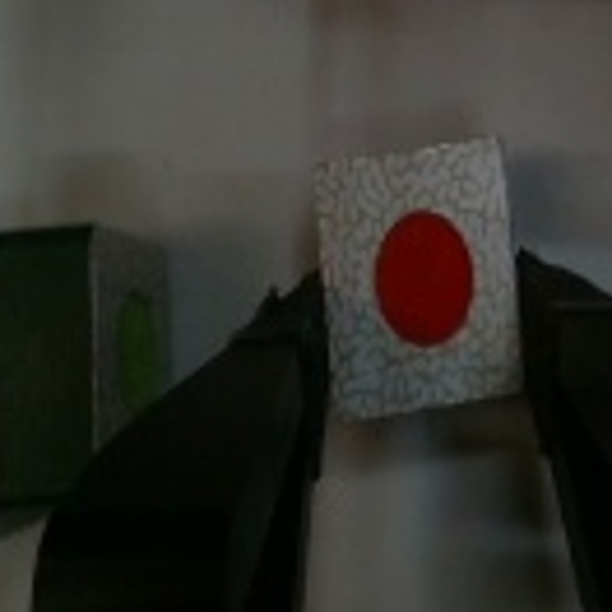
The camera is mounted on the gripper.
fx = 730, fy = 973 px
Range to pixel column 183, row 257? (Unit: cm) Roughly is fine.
17
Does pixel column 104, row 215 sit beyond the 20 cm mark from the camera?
No
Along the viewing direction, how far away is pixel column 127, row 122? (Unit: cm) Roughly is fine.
17
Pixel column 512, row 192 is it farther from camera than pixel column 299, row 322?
Yes
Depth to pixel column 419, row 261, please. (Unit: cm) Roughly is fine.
13
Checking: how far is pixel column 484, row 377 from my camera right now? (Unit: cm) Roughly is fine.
13
